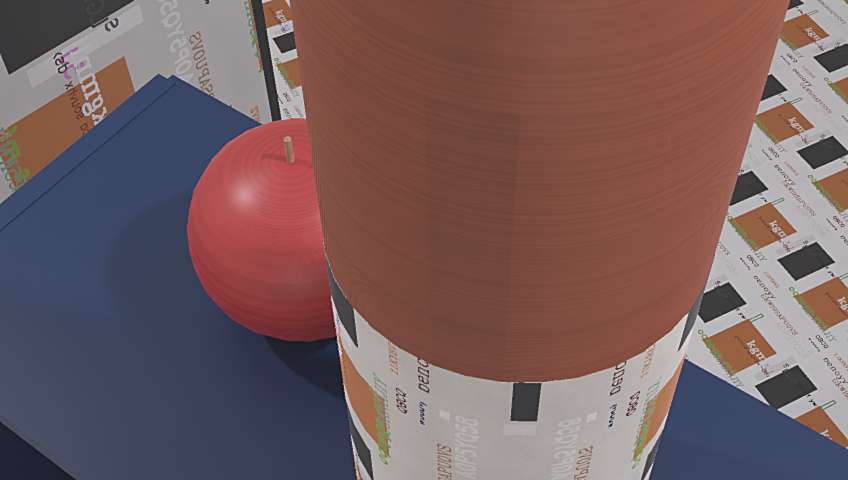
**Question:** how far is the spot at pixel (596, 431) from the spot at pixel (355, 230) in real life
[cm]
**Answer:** About 8 centimetres

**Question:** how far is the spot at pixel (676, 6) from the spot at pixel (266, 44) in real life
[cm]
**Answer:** About 68 centimetres

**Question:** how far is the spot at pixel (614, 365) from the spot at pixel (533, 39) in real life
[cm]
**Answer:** About 9 centimetres

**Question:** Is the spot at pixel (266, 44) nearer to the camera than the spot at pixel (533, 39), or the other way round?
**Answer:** The spot at pixel (533, 39)

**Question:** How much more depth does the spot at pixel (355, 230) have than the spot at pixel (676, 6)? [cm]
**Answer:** About 5 centimetres

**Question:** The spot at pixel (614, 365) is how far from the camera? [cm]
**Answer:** About 24 centimetres

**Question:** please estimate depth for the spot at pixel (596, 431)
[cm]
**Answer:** About 26 centimetres

